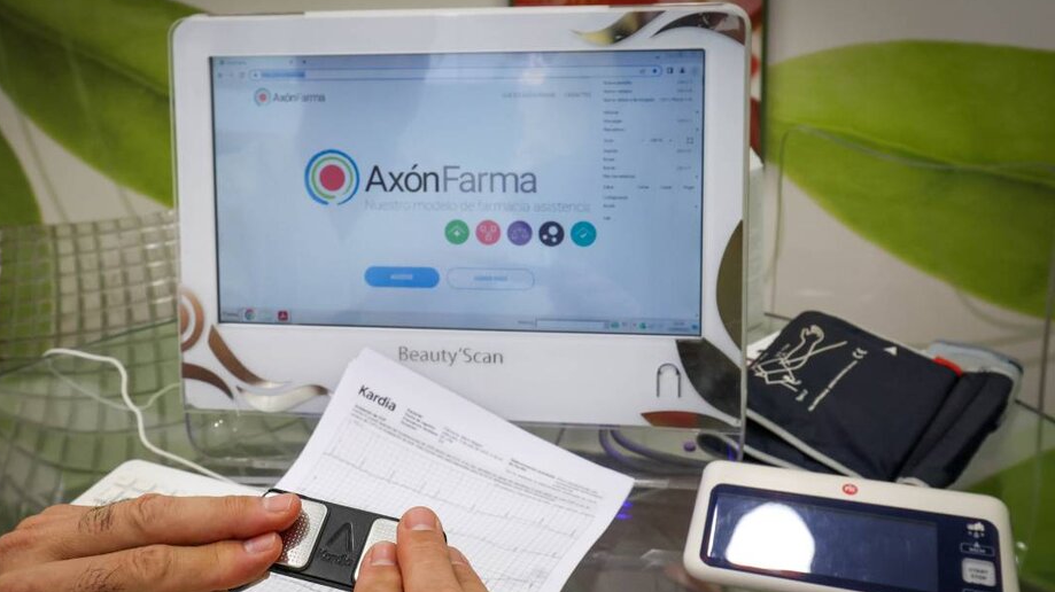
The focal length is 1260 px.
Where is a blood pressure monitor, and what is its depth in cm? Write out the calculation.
Position in the image: (855, 544)
Edges: (693, 515), (1015, 571)
Apparent span = sqrt((1015 - 693)**2 + (571 - 515)**2) = 327 px
True span ~ 19.1 cm
Distance from the camera = focal length * true span / apparent span = 1260 * 19.1 / 327 = 73.6 cm
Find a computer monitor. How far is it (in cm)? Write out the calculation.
Position in the image: (464, 207)
Edges: (181, 197), (742, 216)
Apparent span = sqrt((742 - 181)**2 + (216 - 197)**2) = 561 px
True span ~ 36.6 cm
Distance from the camera = focal length * true span / apparent span = 1260 * 36.6 / 561 = 82.2 cm
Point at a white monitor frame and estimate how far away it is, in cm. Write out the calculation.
Position in the image: (528, 357)
Edges: (180, 230), (741, 225)
Apparent span = sqrt((741 - 180)**2 + (230 - 225)**2) = 561 px
True span ~ 36.9 cm
Distance from the camera = focal length * true span / apparent span = 1260 * 36.9 / 561 = 82.9 cm
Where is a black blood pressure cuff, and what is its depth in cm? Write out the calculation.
Position in the image: (867, 406)
Edges: (750, 387), (997, 425)
Apparent span = sqrt((997 - 750)**2 + (425 - 387)**2) = 250 px
True span ~ 17.0 cm
Distance from the camera = focal length * true span / apparent span = 1260 * 17.0 / 250 = 85.7 cm
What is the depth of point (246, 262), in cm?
85.4
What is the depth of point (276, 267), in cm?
85.2
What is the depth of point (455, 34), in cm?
80.8
